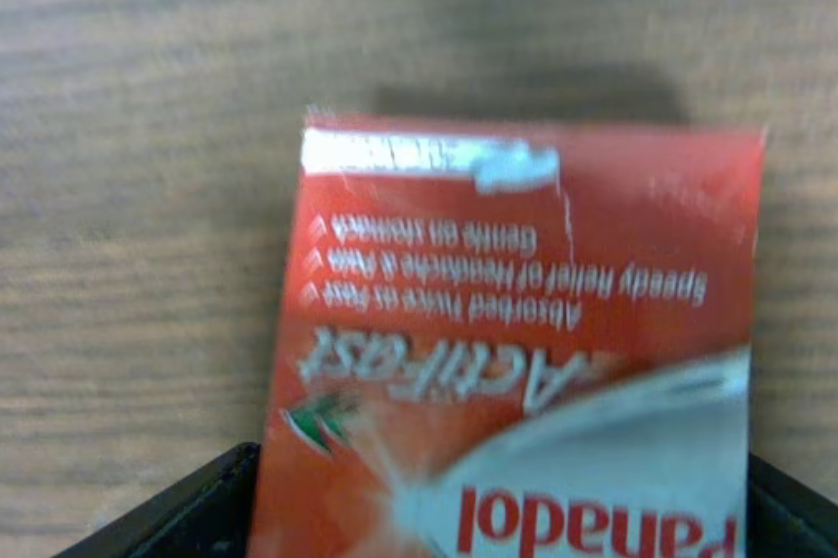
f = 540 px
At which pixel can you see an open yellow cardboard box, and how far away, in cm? I can't answer that: there isn't an open yellow cardboard box in the photo.
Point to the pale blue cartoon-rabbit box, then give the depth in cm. This photo doesn't show any pale blue cartoon-rabbit box.
